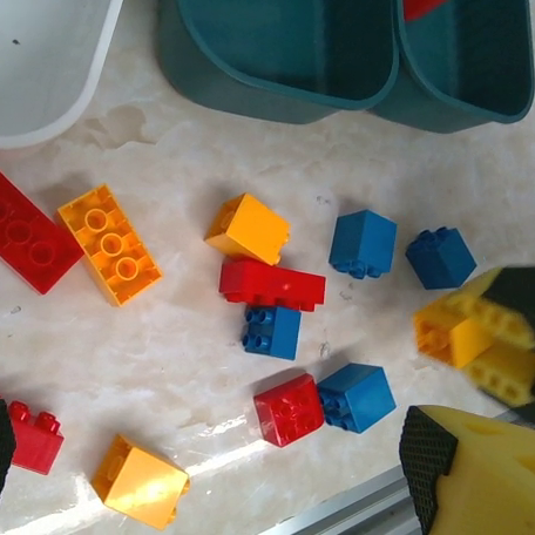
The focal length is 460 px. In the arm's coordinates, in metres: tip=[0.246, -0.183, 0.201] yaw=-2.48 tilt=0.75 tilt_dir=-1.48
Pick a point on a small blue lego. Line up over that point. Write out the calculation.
Small blue lego: at (356, 394)
Spot straight below the gripper: (53, 363)
Error right in the picture ≈ 0.192 m
Error up in the picture ≈ -0.022 m
Picture right, in the arm's axes = (cos(yaw), sin(yaw)) = (cos(-2.48), sin(-2.48)) = (-0.789, -0.614)
Picture up, in the arm's axes = (-sin(yaw), cos(yaw)) = (0.614, -0.789)
Move = error right × picture right + error up × picture up = 0.192 × (-0.789, -0.614) + (-0.022) × (0.614, -0.789) = (-0.165, -0.101) m
New position = tip + move = (0.246, -0.183) + (-0.165, -0.101) = (0.081, -0.284) m
Length of the move = √((-0.165)² + (-0.101)²) = 0.193 m
Lined up before moving (within 0.02 m)? 0.193 ≥ 0.02, so no
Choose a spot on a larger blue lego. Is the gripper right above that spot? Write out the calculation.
Larger blue lego: at (439, 256)
Spot straight below the gripper: (53, 363)
Error right in the picture ≈ 0.283 m
Error up in the picture ≈ 0.079 m
Picture right, in the arm's axes = (cos(yaw), sin(yaw)) = (cos(-2.48), sin(-2.48)) = (-0.789, -0.614)
Picture up, in the arm's axes = (-sin(yaw), cos(yaw)) = (0.614, -0.789)
Move = error right × picture right + error up × picture up = 0.283 × (-0.789, -0.614) + 0.079 × (0.614, -0.789) = (-0.175, -0.236) m
New position = tip + move = (0.246, -0.183) + (-0.175, -0.236) = (0.071, -0.419) m
Length of the move = √((-0.175)² + (-0.236)²) = 0.294 m
Lined up (within 0.02 m)? 0.294 ≥ 0.02, so no
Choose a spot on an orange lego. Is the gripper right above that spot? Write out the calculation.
Orange lego: at (123, 270)
Spot straight below the gripper: (53, 363)
Error right in the picture ≈ 0.032 m
Error up in the picture ≈ 0.052 m
Picture right, in the arm's axes = (cos(yaw), sin(yaw)) = (cos(-2.48), sin(-2.48)) = (-0.789, -0.614)
Picture up, in the arm's axes = (-sin(yaw), cos(yaw)) = (0.614, -0.789)
Move = error right × picture right + error up × picture up = 0.032 × (-0.789, -0.614) + 0.052 × (0.614, -0.789) = (0.007, -0.061) m
New position = tip + move = (0.246, -0.183) + (0.007, -0.061) = (0.253, -0.244) m
Length of the move = √(0.007² + (-0.061)²) = 0.061 m
Lined up (within 0.02 m)? 0.061 ≥ 0.02, so no
